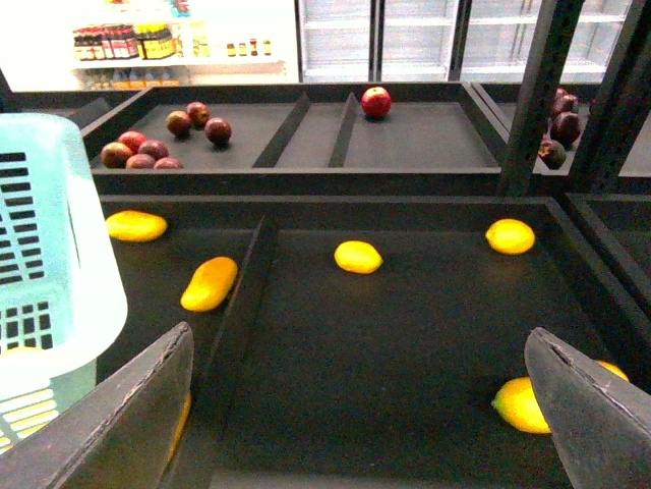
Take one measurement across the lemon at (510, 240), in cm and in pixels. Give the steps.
Actual size ≈ 6.6 cm
Edge pixels: (510, 219), (510, 254)
Size in the image = 254 - 219 = 35 px
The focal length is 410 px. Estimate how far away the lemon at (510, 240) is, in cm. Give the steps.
Distance = focal length * actual size / size in the image = 410 * 6.6 / 35 = 77.3 cm
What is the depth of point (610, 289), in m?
0.595
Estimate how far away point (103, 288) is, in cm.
23.9
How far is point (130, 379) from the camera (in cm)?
7.7
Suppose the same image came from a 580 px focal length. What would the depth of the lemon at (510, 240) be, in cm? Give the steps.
Distance = focal length * actual size / size in the image = 580 * 6.6 / 35 = 109.4 cm
